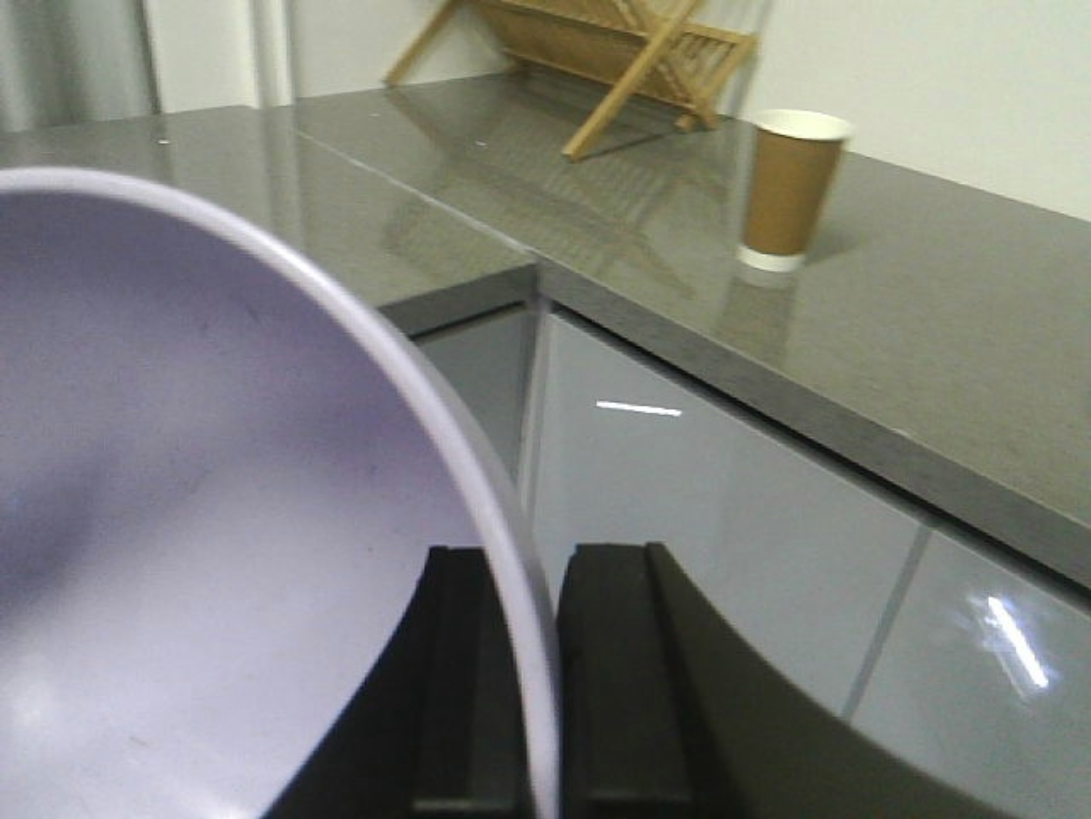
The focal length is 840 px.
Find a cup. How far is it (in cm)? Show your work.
Position in the image: (802, 144)
Edges: (785, 271), (804, 112)
Apparent size = sqrt((804 - 785)^2 + (271 - 112)^2) = 160 px
Actual size: about 15.5 cm
Distance from the camera = focal length * actual size / apparent size = 840 * 15.5 / 160 = 81.4 cm
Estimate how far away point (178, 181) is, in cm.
93.8
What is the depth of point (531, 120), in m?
1.231
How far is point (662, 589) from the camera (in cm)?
10.1
